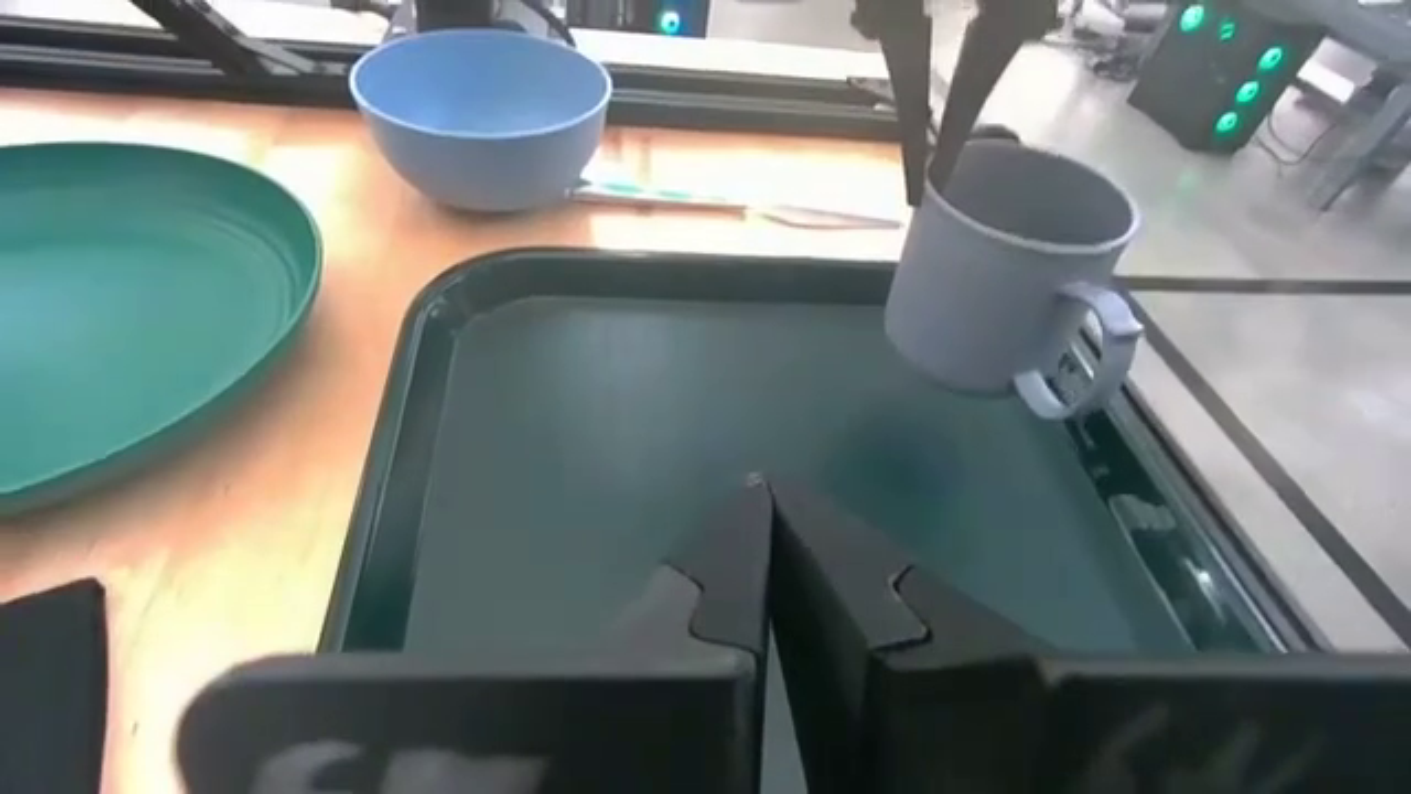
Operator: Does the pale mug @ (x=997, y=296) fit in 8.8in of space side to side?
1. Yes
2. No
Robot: 1. Yes
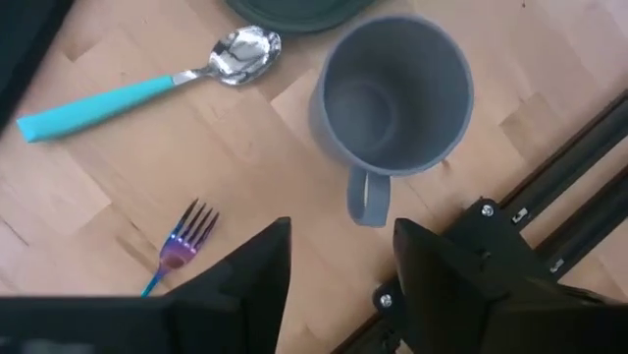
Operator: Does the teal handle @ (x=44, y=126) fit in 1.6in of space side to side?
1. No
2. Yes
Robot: 2. Yes
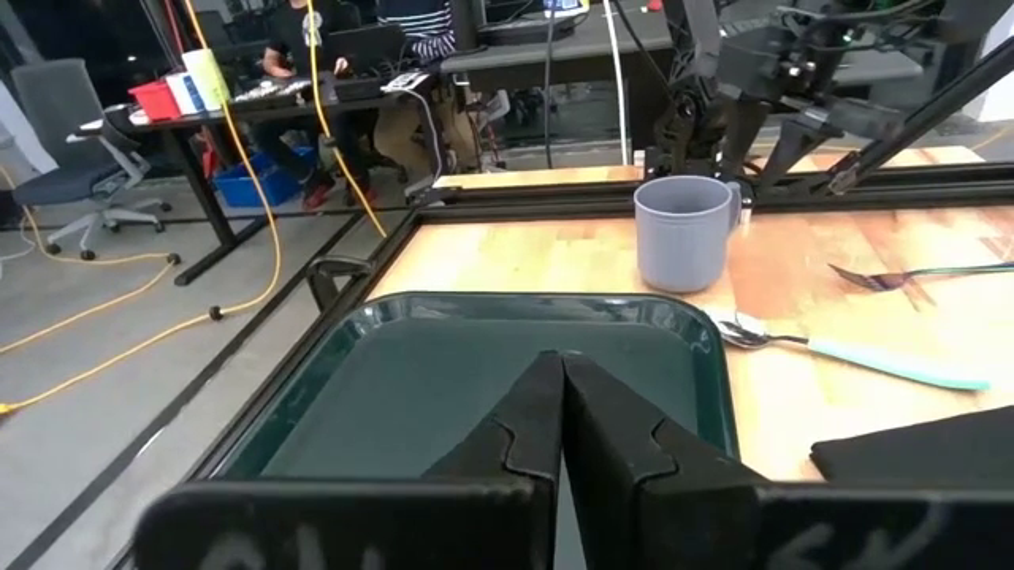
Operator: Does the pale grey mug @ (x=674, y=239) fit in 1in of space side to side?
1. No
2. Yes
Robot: 1. No
